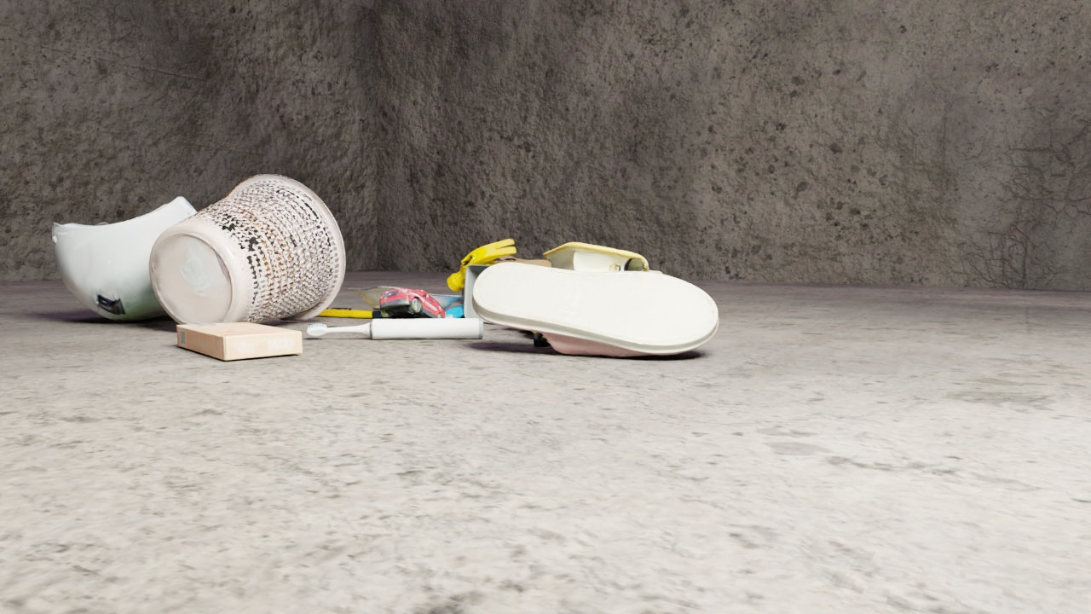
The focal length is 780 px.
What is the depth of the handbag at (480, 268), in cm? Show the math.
Endpoints: (462, 291), (548, 260)
Actual span ≈ 19.0 cm
Span in the image = √((548 − 462)² + (291 − 260)²) = 91 px
Distance = focal length × actual span ÷ span in the image = 780 × 19.0 ÷ 91 = 162.9 cm
